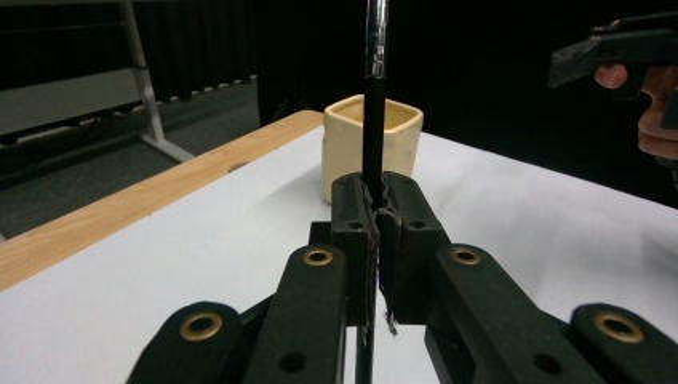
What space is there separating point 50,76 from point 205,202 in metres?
1.696

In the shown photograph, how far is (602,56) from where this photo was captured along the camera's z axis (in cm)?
25.3

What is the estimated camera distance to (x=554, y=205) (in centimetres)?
43.6

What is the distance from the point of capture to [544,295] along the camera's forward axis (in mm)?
314

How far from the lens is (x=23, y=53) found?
1439 millimetres

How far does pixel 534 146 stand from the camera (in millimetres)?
759

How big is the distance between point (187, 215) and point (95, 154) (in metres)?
1.656

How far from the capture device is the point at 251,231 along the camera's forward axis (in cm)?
35.8

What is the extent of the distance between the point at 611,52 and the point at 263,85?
1.435m

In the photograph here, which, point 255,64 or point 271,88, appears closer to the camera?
point 271,88

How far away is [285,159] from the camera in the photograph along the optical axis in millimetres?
488

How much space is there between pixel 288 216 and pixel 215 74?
234.7cm

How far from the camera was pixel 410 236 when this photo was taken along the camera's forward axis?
0.253 ft

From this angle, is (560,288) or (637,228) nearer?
(560,288)

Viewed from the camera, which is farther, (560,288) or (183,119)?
(183,119)

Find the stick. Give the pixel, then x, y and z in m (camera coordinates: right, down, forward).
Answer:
(371, 96), at (0.009, -0.028, 0.100)

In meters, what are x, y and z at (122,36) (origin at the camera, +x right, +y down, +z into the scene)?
(-1.090, -0.788, 1.732)

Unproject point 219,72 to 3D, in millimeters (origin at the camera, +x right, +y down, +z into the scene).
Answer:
(-840, -845, 2443)
